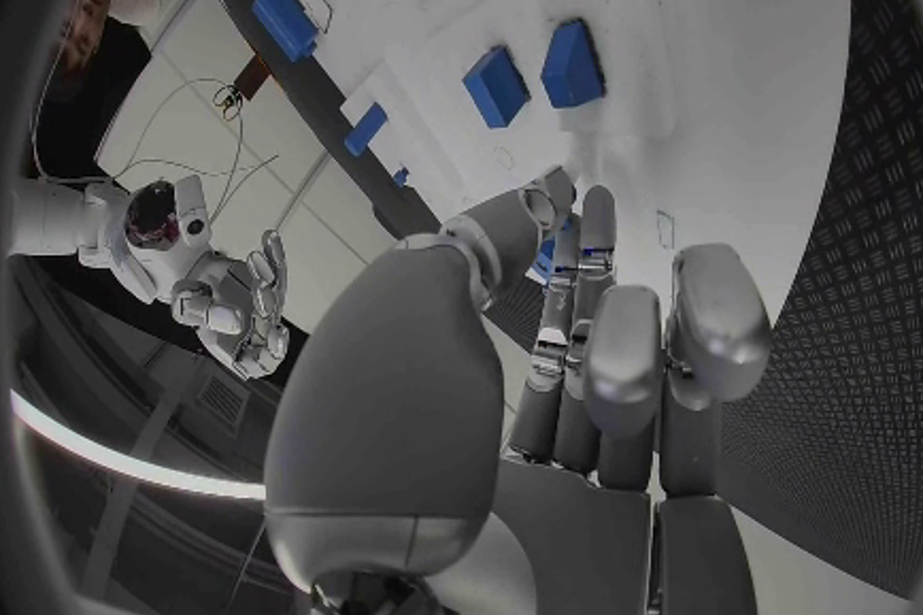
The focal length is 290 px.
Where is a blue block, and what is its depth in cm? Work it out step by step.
Pixel: (494, 81)
Opposite edges: (481, 58), (513, 116)
Size in the image = √((513 − 481)² + (116 − 58)²) = 66 px
Physical size ≈ 2.2 cm
Depth = focal length × physical size ÷ size in the image = 290 × 2.2 ÷ 66 = 9.7 cm
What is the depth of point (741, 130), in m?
0.064
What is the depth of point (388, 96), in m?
0.184
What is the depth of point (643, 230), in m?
0.131
